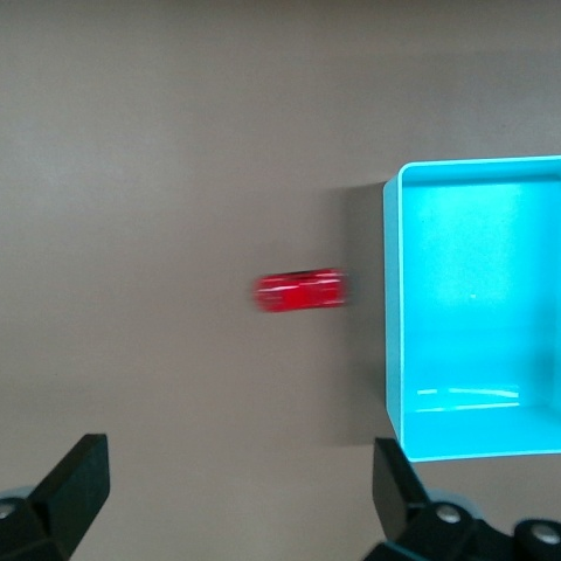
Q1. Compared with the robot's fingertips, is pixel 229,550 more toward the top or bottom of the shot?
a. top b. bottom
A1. b.

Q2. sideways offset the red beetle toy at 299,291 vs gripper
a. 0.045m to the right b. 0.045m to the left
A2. a.

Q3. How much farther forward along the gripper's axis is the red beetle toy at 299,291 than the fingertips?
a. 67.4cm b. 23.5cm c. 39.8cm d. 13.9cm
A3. c.

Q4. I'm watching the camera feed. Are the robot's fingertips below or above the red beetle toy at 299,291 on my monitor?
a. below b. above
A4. a.

